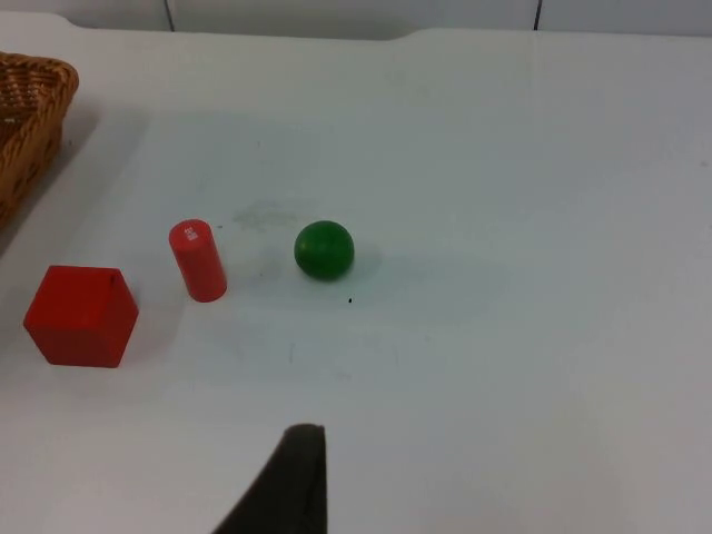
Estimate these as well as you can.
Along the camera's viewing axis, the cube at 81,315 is 42.8 centimetres out.
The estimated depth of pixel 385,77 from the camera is 67.9 centimetres.
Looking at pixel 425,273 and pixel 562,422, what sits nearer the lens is pixel 562,422.
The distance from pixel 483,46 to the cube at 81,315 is 49.4 centimetres.
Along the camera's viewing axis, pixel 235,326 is 48.4 centimetres out.
